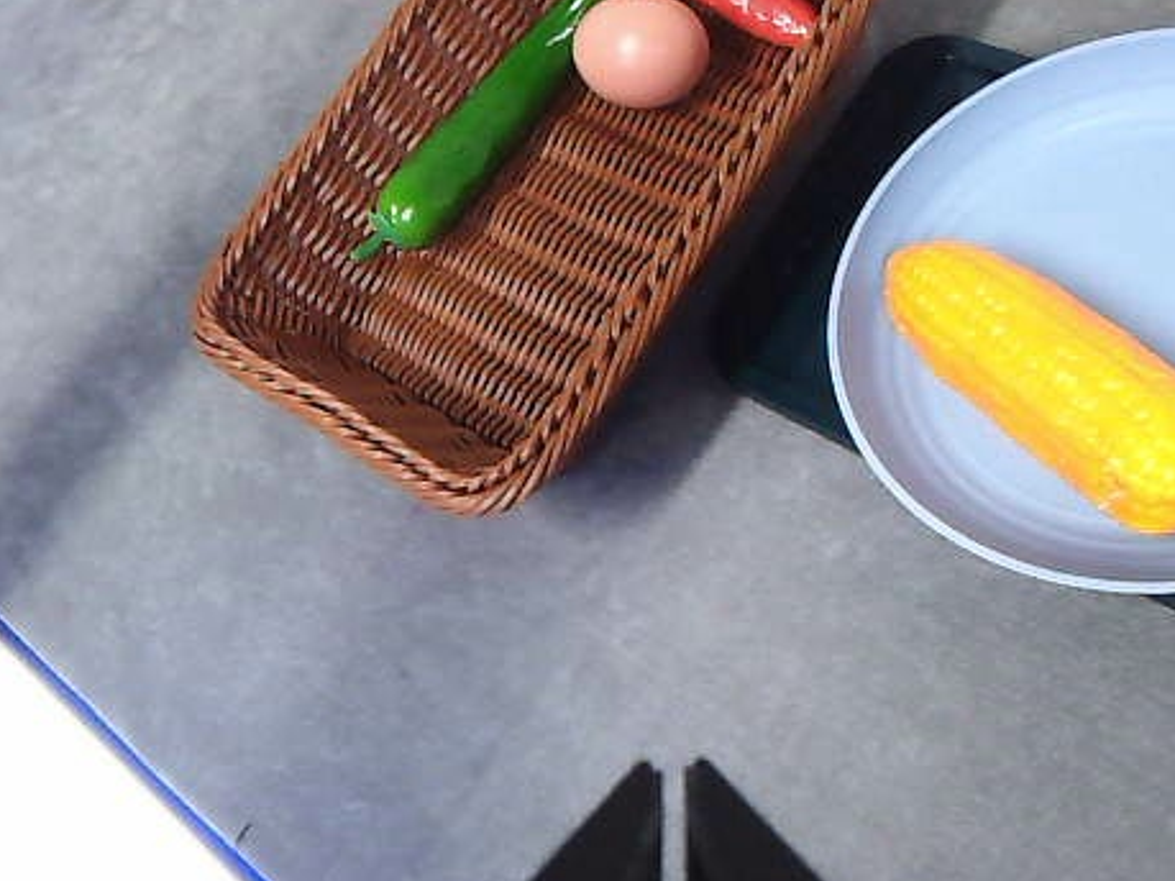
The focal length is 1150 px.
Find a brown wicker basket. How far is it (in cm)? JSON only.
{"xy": [462, 359], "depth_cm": 47.7}
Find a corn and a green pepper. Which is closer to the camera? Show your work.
Corn: at (1071, 385), depth ≈ 33.8 cm
Green pepper: at (469, 147), depth ≈ 48.2 cm
Comparison: 33.8 < 48.2
Closer: corn
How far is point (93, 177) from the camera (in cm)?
63.5
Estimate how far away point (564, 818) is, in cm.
40.2
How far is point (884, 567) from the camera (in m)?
0.394
